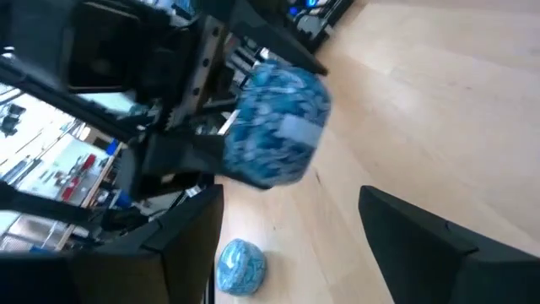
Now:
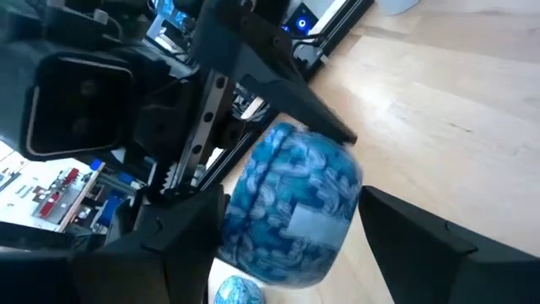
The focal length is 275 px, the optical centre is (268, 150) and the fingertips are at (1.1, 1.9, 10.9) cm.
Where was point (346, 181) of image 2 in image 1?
[321, 99]
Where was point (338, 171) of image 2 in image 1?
[315, 92]
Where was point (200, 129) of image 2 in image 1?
[199, 73]
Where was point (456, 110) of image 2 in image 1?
[457, 68]
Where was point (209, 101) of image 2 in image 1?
[206, 48]
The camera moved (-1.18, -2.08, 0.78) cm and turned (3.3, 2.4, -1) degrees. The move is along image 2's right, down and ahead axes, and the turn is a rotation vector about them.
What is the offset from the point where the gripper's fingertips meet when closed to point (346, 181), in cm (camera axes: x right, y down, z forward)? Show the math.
Same point in image 1: (321, 99)
Lens distortion: small
Corrected for the turn = (321, 99) rotated by (-3.3, -2.4, 1) degrees = (309, 116)
Shift in y = 116 - 181 = -65 px
Pixels from centre = 116 - 150 = -34 px
Depth = (focal length * move down - pixels from centre * move ahead) / shift = (275 * (-2.08) - (-34) * 0.78) / (-65) = (-572 - (-26.52)) / (-65) = -545.48 / (-65) = 8.4 cm
Right of the camera = (x - centre x) * depth / focal length = (346 - 268) * 8.4 / 275 = 2.4 cm
Down from the camera = (y - centre y) * depth / focal length = (181 - 150) * 8.4 / 275 = 0.9 cm
Offset = (right, down, depth) - fingertips = (2.4, 0.9, 8.4) - (1.1, 1.9, 10.9) = (1.3, -1.0, -2.5) cm
Between the fingers? maybe
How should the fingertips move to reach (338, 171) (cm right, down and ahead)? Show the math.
Same point in image 1: (315, 92)
Lens distortion: small
Corrected for the turn = (315, 92) rotated by (-3.3, -2.4, 1) degrees = (304, 109)
Shift in y = 109 - 171 = -62 px
Pixels from centre = 109 - 150 = -41 px
Depth = (focal length * move down - pixels from centre * move ahead) / shift = (275 * (-2.08) - (-41) * 0.78) / (-62) = (-572 - (-31.98)) / (-62) = -540.02 / (-62) = 8.7 cm
Right of the camera = (x - centre x) * depth / focal length = (338 - 268) * 8.7 / 275 = 2.2 cm
Down from the camera = (y - centre y) * depth / focal length = (171 - 150) * 8.7 / 275 = 0.7 cm
Offset = (right, down, depth) - fingertips = (2.2, 0.7, 8.7) - (1.1, 1.9, 10.9) = (1.1, -1.2, -2.2) cm
Between the fingers? no
